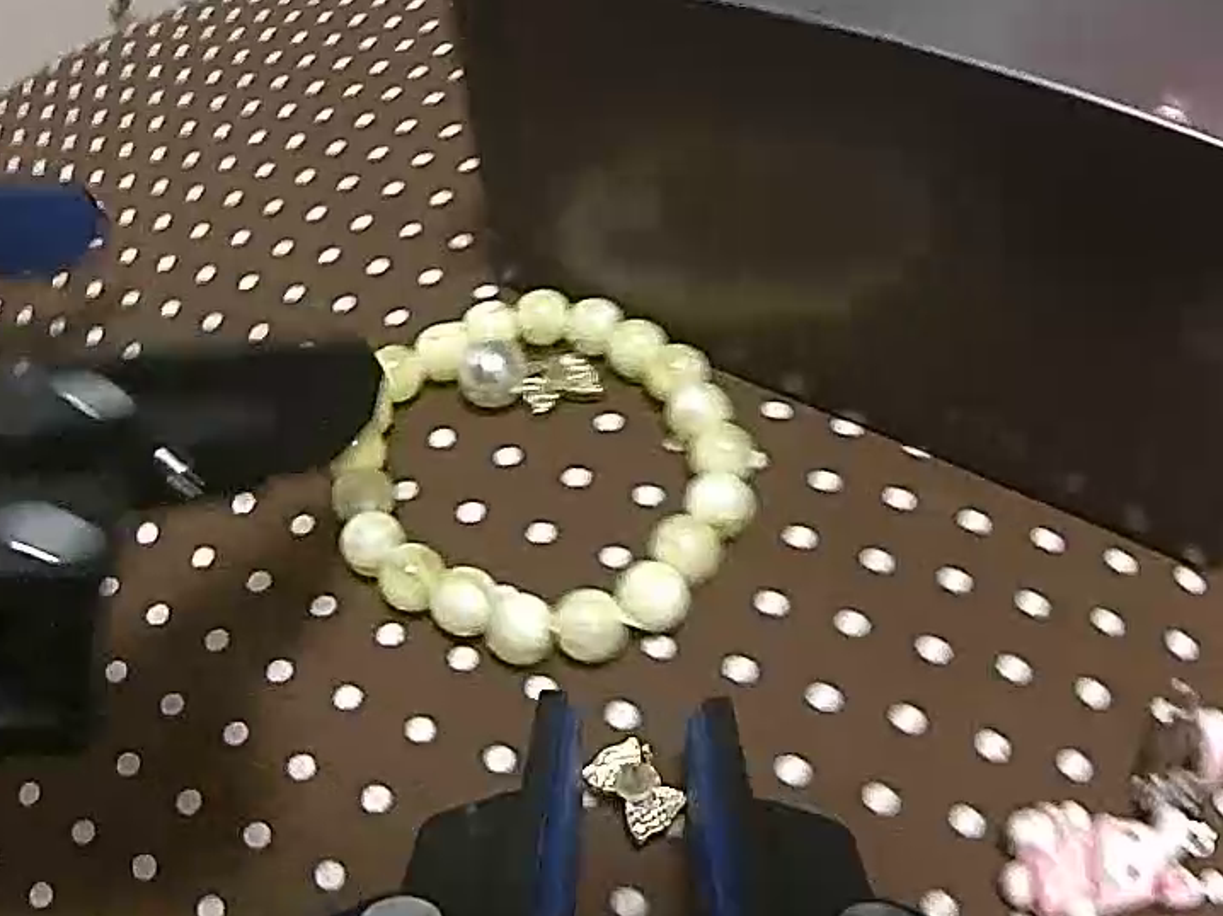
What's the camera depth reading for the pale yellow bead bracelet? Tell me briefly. It's roughly 16.9 centimetres from the lens.
